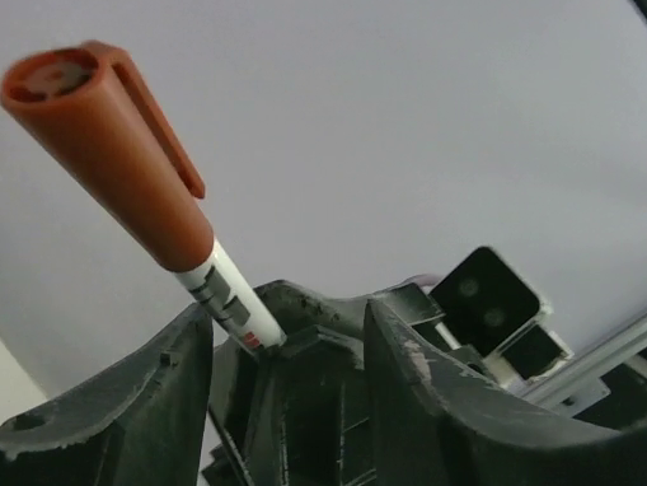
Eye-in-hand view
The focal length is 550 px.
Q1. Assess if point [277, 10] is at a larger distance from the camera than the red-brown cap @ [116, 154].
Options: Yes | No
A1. Yes

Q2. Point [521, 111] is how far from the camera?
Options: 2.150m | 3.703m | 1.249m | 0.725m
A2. 0.725m

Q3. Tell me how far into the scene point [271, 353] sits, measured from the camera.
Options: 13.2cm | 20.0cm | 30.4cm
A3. 13.2cm

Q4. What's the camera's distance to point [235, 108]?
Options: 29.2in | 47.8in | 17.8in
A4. 29.2in

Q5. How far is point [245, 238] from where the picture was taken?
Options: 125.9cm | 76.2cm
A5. 76.2cm

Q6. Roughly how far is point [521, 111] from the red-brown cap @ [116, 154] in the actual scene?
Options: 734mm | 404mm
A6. 734mm

